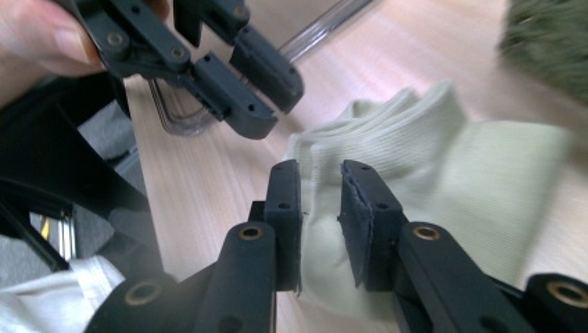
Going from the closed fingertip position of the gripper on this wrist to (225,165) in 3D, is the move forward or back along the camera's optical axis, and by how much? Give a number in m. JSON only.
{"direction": "forward", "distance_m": 0.070}

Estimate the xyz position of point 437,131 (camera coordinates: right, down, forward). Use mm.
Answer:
(51, -12, 107)

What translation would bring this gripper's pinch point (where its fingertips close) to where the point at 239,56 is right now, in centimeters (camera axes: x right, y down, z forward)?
(-3.4, -5.8, 2.8)

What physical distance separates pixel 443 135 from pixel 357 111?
3.9cm

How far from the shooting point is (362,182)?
0.080m

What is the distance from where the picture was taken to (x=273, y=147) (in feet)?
0.569

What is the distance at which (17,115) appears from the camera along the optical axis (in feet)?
0.914

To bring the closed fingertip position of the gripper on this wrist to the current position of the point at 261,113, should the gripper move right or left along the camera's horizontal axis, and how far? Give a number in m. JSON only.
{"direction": "left", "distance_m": 0.022}

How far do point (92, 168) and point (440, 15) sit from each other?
404mm

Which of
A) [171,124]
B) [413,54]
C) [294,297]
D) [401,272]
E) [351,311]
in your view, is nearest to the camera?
[401,272]

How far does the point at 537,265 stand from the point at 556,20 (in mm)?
87

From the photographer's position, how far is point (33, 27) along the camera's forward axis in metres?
0.114

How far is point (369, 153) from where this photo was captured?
10.3 centimetres

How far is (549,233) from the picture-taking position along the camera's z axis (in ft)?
0.344

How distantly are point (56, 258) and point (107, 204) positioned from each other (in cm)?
106.6

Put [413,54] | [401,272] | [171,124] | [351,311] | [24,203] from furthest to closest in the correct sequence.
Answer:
[24,203]
[171,124]
[413,54]
[351,311]
[401,272]

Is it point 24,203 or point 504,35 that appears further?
point 24,203

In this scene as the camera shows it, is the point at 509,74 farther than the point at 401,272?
Yes

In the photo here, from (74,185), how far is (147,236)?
0.171m

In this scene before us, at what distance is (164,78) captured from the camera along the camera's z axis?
0.411 feet

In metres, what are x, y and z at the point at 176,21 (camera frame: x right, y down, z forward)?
(-0.064, -0.079, 0.165)

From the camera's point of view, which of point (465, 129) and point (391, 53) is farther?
point (391, 53)

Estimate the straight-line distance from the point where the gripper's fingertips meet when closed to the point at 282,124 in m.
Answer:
0.075

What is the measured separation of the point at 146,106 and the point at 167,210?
0.108 m

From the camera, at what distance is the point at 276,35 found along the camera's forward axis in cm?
22.0

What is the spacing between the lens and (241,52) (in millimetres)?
136

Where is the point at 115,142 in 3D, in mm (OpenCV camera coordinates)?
(-852, -111, 1439)
